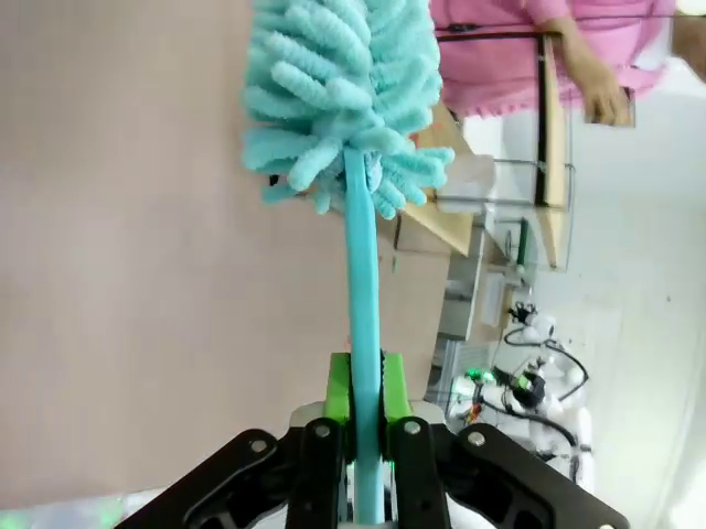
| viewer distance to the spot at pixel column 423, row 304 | 105.5 cm |
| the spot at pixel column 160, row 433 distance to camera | 39.4 cm |
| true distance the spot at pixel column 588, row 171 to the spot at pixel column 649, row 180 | 58.3 cm |
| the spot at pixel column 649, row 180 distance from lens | 272.5 cm |
